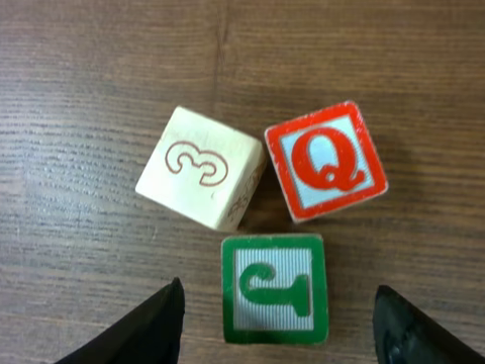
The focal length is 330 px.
**From the viewpoint of someone facing the lens, which side is the plain pale block at column 206, row 165 on when compared to the red-lettered block at column 320, row 146, left or right?**
Right.

**If the red-lettered block at column 320, row 146 were knocked directly away from the plain pale block at column 206, row 165, would it slide toward the right or left edge of the picture?**
Right.

**Sliding a ruler held flat across the picture from its bottom edge upward, which of the red-lettered block at column 320, row 146 or the green block at column 274, row 274 does the ruler reach first?**
The green block.

